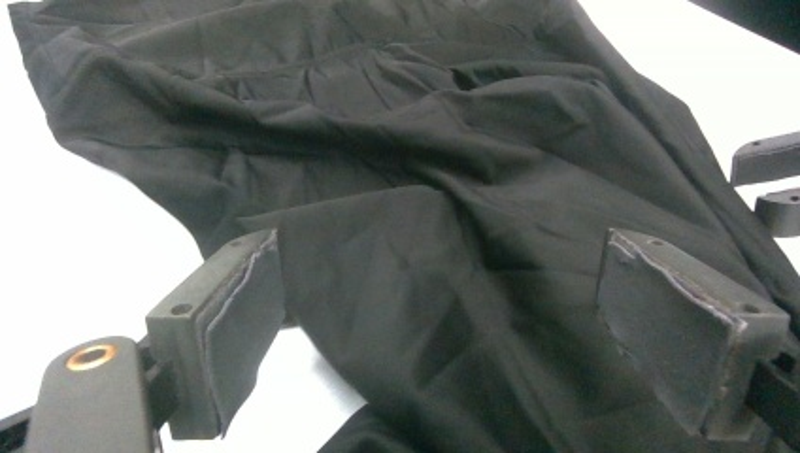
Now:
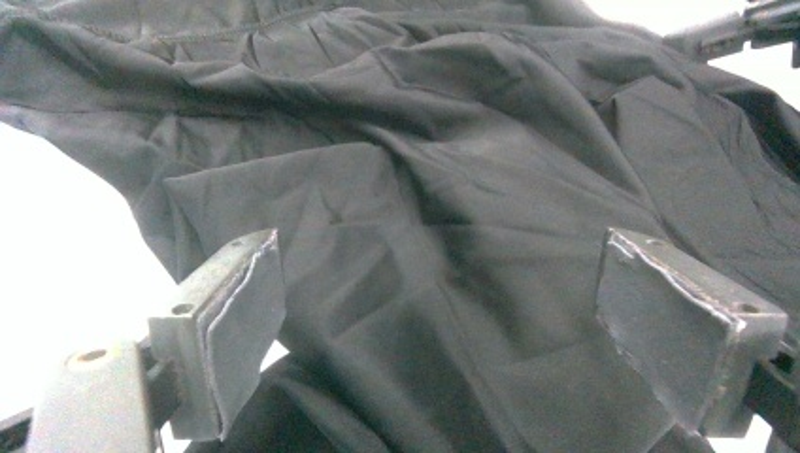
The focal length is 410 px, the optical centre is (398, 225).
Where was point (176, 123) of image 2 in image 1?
[244, 162]
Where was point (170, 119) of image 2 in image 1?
[237, 157]
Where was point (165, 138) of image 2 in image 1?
[234, 178]
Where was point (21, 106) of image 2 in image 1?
[95, 139]
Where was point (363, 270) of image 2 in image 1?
[431, 318]
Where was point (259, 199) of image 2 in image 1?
[328, 241]
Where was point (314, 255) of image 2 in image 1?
[384, 301]
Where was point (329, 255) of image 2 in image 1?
[398, 301]
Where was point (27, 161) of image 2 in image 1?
[100, 194]
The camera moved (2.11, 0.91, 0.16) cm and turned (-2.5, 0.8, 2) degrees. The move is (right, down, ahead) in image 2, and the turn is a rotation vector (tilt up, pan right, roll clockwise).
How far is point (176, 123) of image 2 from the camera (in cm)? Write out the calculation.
In image 1: (244, 162)
Lens distortion: small
With the camera's turn undone = (244, 162) rotated by (2.5, -0.8, -2) degrees = (234, 149)
Parallax in x = 234 − 176 = 58 px
Pixels from centre = 234 − 398 = -164 px
Depth = (focal length × move right − pixels from centre × move ahead) ÷ parallax = (410 × 2.11 − (-164) × 0.16) ÷ 58 = (865.1 − (-26.24)) ÷ 58 = 891.34 ÷ 58 = 15.4 cm
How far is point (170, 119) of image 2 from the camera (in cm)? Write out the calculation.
In image 1: (237, 157)
Lens distortion: small
With the camera's turn undone = (237, 157) rotated by (2.5, -0.8, -2) degrees = (226, 144)
Parallax in x = 226 − 170 = 56 px
Pixels from centre = 226 − 398 = -172 px
Depth = (focal length × move right − pixels from centre × move ahead) ÷ parallax = (410 × 2.11 − (-172) × 0.16) ÷ 56 = (865.1 − (-27.52)) ÷ 56 = 892.62 ÷ 56 = 15.9 cm
